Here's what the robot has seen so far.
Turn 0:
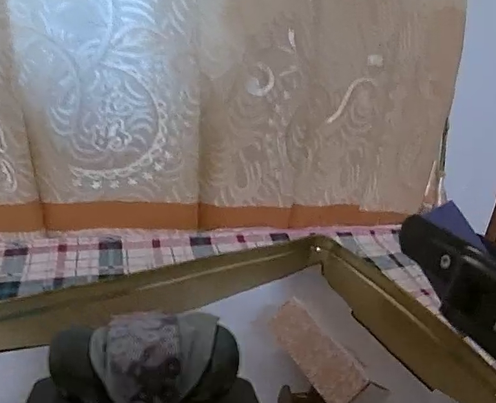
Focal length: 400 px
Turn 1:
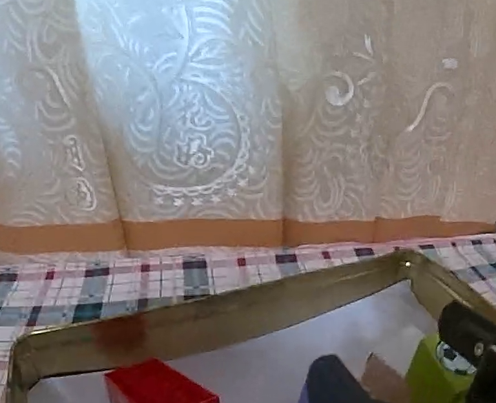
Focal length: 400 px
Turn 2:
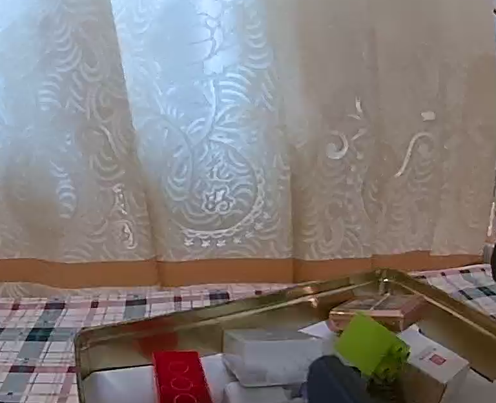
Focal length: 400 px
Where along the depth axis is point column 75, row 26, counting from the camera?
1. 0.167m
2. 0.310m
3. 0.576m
2. 0.310m
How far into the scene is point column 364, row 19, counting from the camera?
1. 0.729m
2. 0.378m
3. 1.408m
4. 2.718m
2. 0.378m
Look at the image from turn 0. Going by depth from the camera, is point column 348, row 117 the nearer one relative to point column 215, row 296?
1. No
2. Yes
1. No
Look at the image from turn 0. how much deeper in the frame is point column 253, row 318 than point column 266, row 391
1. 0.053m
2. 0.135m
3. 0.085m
1. 0.053m
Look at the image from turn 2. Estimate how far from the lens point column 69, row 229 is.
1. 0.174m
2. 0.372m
2. 0.372m
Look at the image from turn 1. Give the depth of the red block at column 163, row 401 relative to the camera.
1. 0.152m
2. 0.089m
1. 0.152m
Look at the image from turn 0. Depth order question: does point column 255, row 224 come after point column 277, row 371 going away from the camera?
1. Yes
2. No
1. Yes
